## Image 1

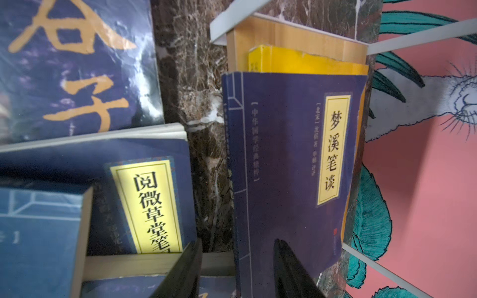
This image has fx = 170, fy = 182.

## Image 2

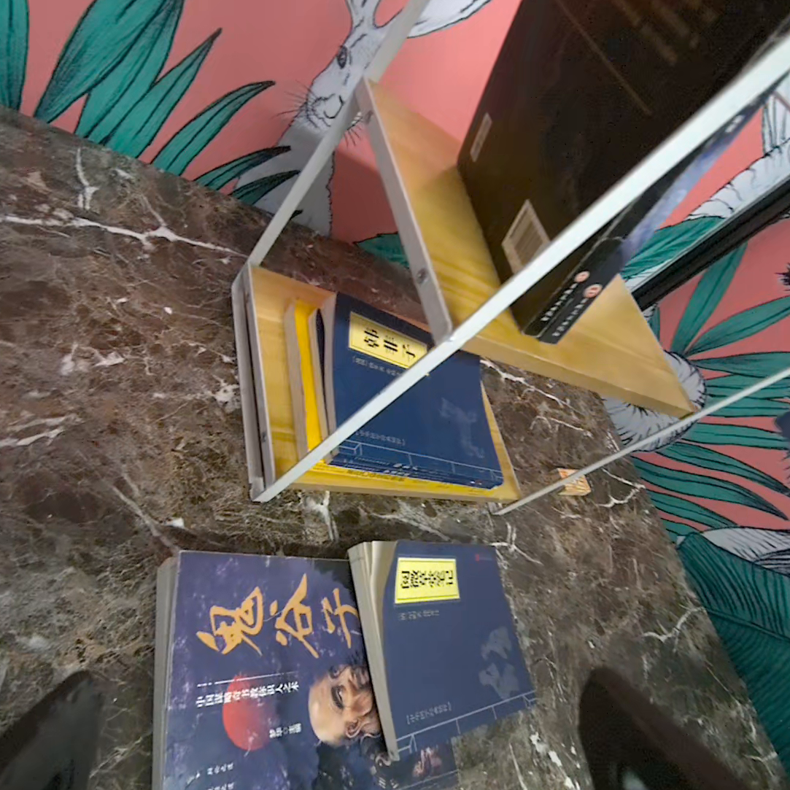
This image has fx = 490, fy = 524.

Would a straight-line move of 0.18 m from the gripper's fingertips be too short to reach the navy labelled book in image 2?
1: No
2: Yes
2
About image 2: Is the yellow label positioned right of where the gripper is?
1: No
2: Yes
2
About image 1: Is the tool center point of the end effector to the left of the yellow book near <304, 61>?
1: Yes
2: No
1
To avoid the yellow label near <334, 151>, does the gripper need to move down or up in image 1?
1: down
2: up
1
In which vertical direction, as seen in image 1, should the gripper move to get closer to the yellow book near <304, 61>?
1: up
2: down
1
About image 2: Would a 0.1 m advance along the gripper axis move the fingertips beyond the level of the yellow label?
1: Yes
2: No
2
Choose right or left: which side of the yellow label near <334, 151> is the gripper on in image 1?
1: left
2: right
1
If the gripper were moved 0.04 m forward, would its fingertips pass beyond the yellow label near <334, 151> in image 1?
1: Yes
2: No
2
